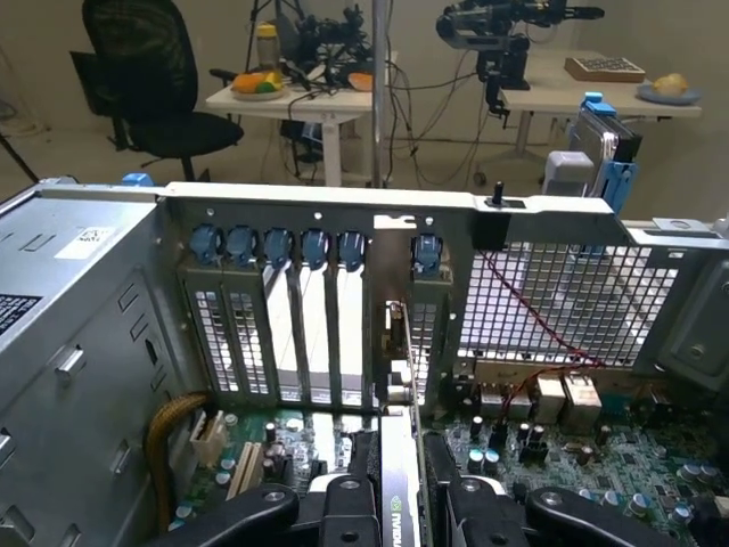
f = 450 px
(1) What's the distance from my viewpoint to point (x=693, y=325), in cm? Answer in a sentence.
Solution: The z-distance from the camera to point (x=693, y=325) is 24.6 centimetres.
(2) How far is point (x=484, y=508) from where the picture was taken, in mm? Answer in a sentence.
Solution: The distance between the lens and point (x=484, y=508) is 94 millimetres.
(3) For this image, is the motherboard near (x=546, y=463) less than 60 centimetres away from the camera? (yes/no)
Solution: Yes.
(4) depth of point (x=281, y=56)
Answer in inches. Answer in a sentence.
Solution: Looking through the camera, point (x=281, y=56) is about 69.5 inches away.
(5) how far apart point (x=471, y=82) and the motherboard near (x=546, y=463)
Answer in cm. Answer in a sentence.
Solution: The distance from point (x=471, y=82) to the motherboard near (x=546, y=463) is 276.5 centimetres.
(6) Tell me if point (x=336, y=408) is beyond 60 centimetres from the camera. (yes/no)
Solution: No.
